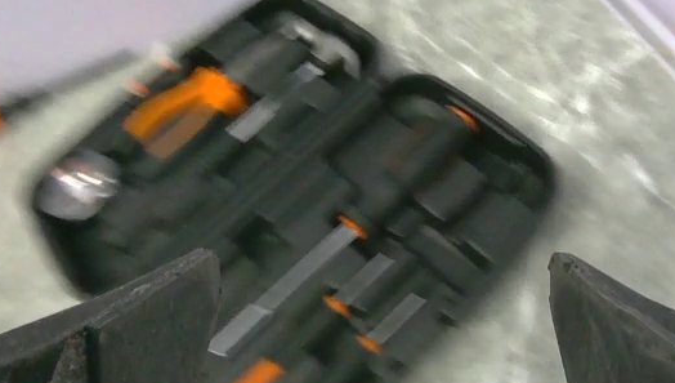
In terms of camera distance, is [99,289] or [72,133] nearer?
[99,289]

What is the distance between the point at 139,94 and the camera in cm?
43.8

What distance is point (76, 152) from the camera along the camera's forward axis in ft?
1.393

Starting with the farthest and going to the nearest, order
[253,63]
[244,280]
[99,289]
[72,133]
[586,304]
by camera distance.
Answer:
[72,133]
[253,63]
[99,289]
[244,280]
[586,304]

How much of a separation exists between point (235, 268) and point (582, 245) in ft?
0.674

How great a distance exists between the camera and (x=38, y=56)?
0.489 metres

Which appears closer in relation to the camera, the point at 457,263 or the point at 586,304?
the point at 586,304

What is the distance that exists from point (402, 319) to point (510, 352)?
0.201 ft

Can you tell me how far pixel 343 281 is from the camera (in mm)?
313

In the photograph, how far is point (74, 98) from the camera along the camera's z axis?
0.503 meters

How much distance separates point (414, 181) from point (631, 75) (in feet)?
0.549

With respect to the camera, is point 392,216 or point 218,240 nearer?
point 392,216

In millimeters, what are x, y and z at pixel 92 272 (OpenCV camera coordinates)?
(-156, 52, 377)

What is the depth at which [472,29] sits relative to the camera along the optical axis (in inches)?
16.14

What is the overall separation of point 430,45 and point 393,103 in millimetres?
73

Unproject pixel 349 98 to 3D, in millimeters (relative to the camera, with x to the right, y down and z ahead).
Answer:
(9, -62, 375)

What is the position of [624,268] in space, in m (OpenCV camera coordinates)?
(0.158, 0.043, 0.291)

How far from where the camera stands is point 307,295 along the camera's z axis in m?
0.314

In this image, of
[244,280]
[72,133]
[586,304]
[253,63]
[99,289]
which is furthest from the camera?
[72,133]

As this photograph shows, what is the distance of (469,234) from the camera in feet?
0.993

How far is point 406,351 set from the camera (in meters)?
0.273

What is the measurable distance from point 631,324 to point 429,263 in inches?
8.68

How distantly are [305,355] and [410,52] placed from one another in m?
0.236
